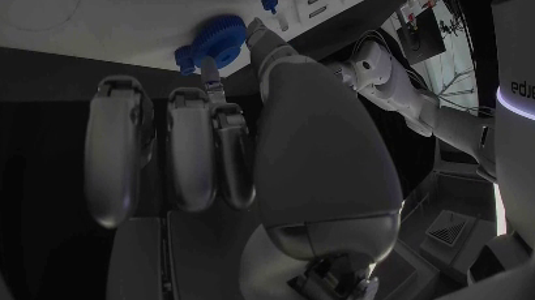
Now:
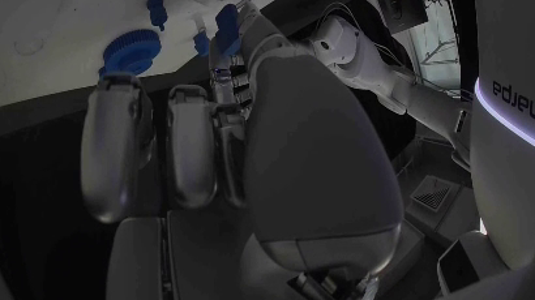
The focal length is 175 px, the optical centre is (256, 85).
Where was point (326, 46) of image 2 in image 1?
[368, 66]
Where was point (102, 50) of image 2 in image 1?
[193, 24]
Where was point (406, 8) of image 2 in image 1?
[424, 38]
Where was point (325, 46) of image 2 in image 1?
[366, 66]
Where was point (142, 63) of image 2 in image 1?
[226, 50]
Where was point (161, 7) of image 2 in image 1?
out of view
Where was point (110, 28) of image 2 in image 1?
out of view
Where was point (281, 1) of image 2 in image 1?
[334, 20]
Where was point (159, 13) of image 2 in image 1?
out of view
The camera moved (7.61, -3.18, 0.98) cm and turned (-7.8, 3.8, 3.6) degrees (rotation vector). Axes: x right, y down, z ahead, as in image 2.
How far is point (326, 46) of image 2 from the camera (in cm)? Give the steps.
Match in image 1: (368, 66)
Lens distortion: too large to triangulate
Depth by eye ~ 34.2 cm
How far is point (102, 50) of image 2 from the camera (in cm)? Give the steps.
Match in image 1: (193, 24)
Lens distortion: too large to triangulate
Depth by eye ~ 12.5 cm
